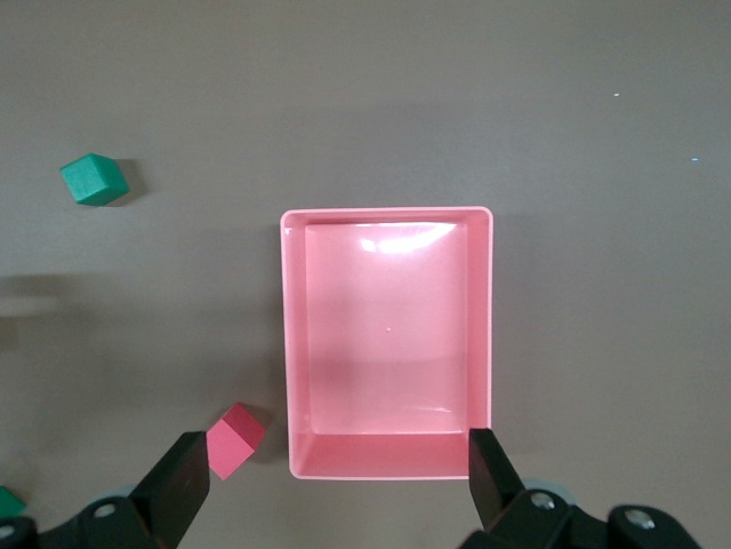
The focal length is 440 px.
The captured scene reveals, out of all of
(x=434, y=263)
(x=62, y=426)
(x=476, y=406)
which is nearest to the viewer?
(x=476, y=406)

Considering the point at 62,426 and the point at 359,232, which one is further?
the point at 62,426

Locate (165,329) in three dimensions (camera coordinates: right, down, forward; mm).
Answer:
(-286, 75, 620)

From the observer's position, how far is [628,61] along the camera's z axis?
1.850ft

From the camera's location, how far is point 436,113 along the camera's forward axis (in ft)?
1.900

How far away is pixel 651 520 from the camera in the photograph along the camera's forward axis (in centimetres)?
9.2

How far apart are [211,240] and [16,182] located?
286 millimetres

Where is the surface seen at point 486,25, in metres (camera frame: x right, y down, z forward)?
(0.152, -0.324, 0.567)

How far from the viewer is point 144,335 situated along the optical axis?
2.039ft

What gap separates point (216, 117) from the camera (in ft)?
1.937

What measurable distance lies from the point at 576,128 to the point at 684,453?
47.0 centimetres

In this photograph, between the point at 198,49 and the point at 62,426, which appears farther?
the point at 62,426

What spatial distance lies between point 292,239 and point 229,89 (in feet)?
0.755

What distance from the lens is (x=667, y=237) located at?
58.2cm

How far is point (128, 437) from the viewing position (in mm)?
636

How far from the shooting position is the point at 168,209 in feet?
1.982

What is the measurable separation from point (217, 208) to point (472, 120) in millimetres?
361

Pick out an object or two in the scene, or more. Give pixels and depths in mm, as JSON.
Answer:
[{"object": "pink bin", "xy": [388, 343], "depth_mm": 608}]
